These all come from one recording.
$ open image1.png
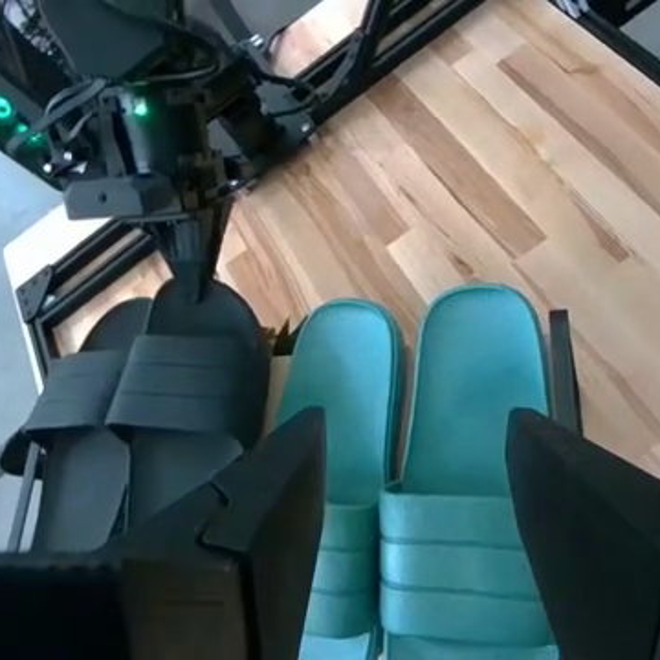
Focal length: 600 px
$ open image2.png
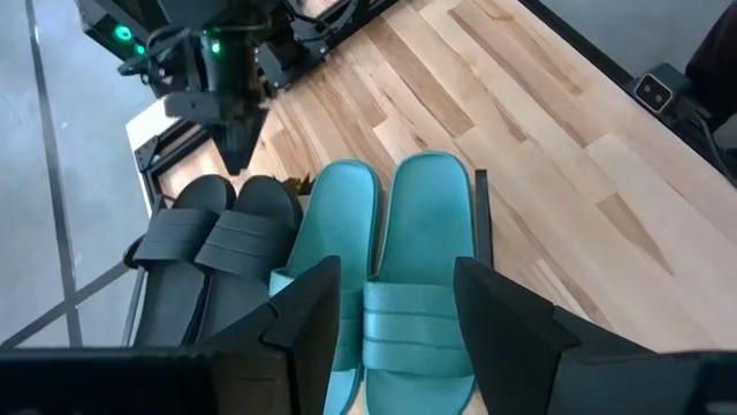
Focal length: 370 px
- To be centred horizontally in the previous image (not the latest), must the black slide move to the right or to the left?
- right
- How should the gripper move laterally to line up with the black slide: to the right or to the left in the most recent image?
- left
